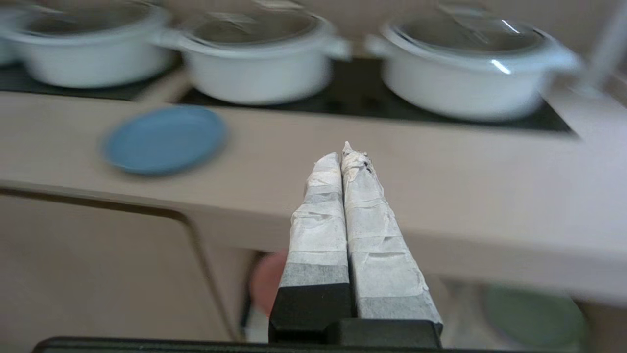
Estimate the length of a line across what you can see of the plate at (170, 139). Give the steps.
Physical span ~ 19.6 cm
Opposite edges: (106, 159), (225, 124)
Span in pixels = sqrt((225 - 106)**2 + (159 - 124)**2) = 124 px
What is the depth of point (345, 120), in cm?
62.4
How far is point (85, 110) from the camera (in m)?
0.653
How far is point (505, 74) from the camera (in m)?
0.545
